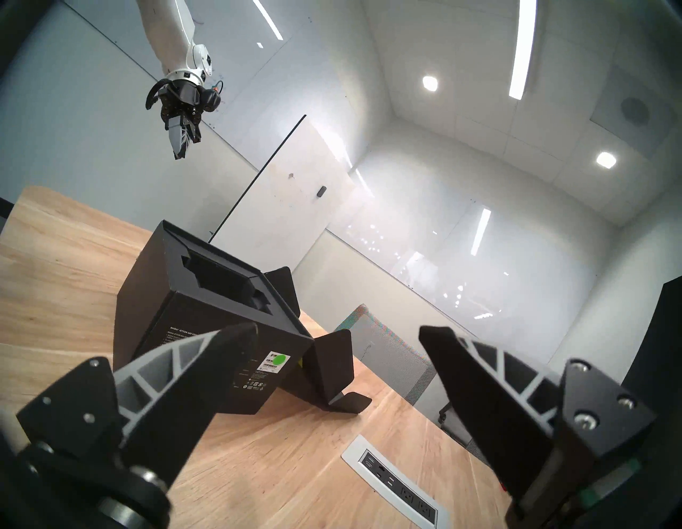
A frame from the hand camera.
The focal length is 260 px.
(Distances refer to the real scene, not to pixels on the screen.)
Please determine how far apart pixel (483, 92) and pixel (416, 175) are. approximately 114 centimeters
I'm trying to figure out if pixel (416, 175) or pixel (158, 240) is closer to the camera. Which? pixel (158, 240)
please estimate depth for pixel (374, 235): approximately 303 centimeters
